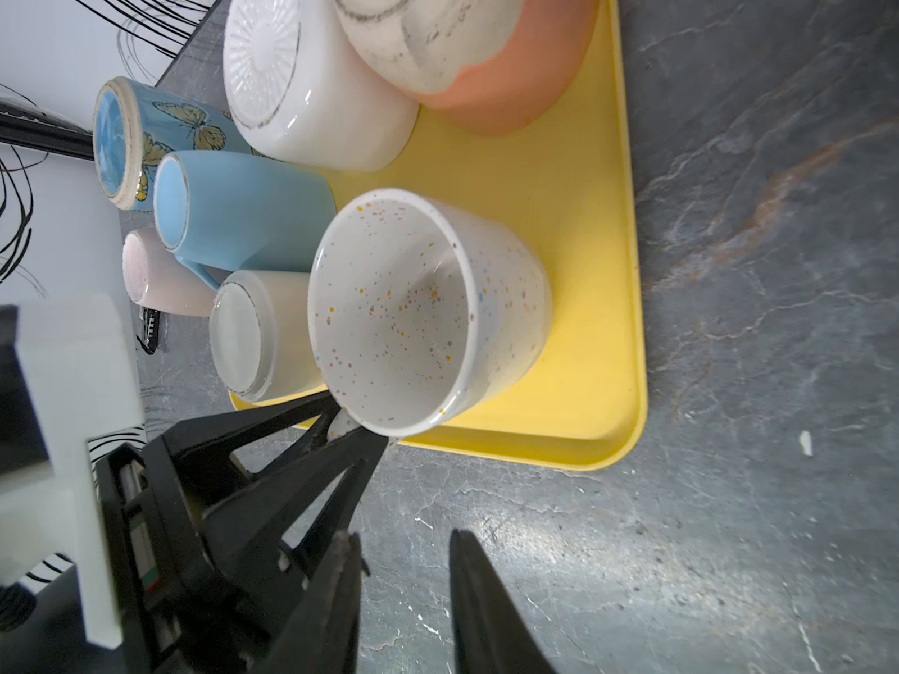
Would a small leftward step of the gripper, as seen by the wrist camera, shrink its side-to-side gap to the white mug at (316, 110)? Yes
Viewing this photo on a small screen that starts at the top and scrolls down, which of the white mug at (316, 110) or the speckled cream mug at (428, 293) comes into view last? The speckled cream mug
If horizontal pixel positions are counted from the image's left edge, is the white mug at (316, 110)'s value smaller or larger than the gripper's? Smaller
